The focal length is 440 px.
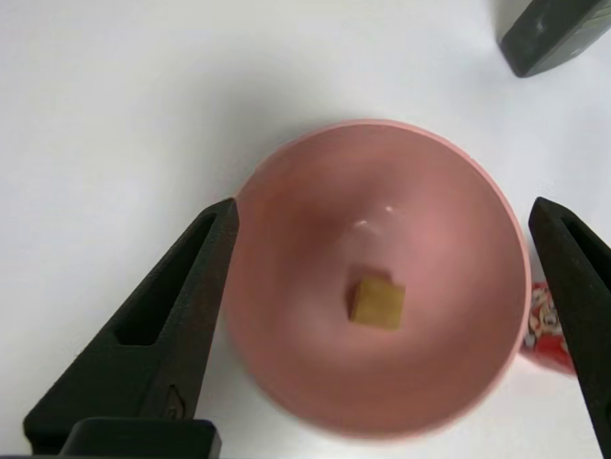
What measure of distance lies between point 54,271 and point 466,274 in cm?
23.9

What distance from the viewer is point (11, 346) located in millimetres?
255

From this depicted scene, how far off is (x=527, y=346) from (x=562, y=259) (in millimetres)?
182

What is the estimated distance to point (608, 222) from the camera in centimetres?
30.2

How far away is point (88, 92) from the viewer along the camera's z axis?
29.2 cm

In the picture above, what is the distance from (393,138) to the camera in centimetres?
23.9

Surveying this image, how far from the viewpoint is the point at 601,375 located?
7.7cm

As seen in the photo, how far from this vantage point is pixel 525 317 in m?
0.20

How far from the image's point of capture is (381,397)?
22.0cm

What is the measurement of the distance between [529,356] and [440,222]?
0.324 ft

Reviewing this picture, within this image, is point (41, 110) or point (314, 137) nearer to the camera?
point (314, 137)

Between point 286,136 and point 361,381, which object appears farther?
point 286,136

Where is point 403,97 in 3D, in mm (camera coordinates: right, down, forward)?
(71, -95, 310)

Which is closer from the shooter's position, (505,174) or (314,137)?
(314,137)

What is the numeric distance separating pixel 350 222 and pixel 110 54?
0.635ft

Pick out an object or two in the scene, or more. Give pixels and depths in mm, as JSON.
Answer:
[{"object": "pink bowl", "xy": [287, 350], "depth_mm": 237}, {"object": "black pump bottle", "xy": [566, 22], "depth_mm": 255}, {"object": "red snack carton", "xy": [546, 329], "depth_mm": 237}, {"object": "small tan wooden cube", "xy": [378, 302], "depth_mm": 247}]

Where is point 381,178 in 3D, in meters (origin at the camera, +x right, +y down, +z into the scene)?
(0.046, -0.031, 0.260)

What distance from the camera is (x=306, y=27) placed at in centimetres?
31.6
